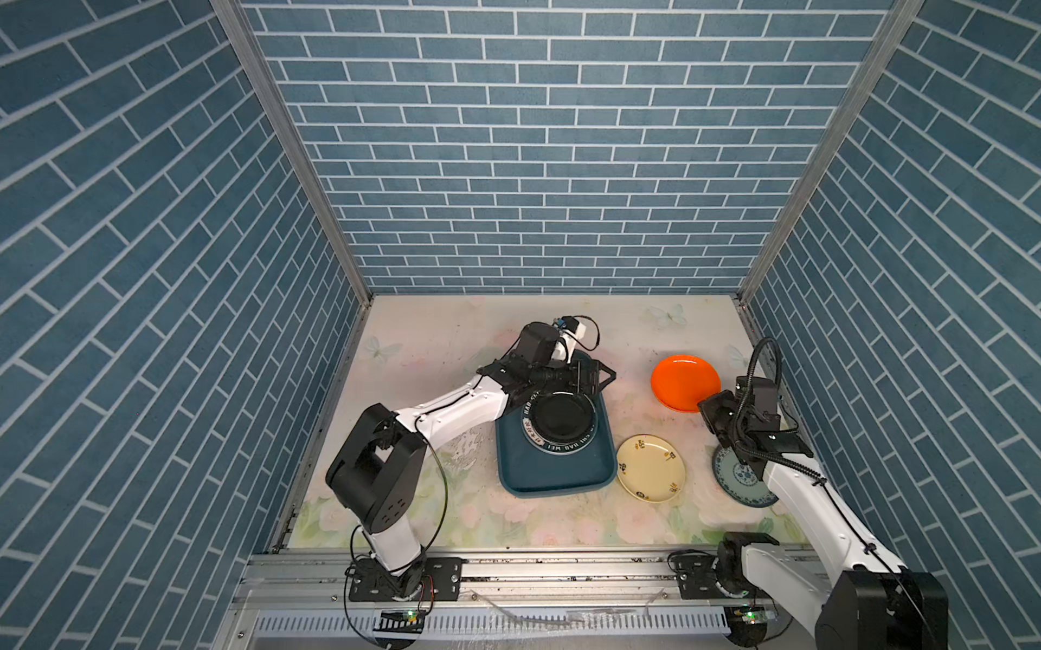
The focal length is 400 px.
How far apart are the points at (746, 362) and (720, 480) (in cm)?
37.2
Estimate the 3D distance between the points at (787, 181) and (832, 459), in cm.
67.5
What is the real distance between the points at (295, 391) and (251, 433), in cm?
16.3
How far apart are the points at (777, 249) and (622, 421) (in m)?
0.667
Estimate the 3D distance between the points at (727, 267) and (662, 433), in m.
0.576
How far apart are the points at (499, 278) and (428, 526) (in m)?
0.716
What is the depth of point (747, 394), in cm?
65.4
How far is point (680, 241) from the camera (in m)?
1.129
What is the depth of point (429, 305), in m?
1.246
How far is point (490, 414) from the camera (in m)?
0.613
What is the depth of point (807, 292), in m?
0.999
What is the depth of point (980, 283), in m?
0.604
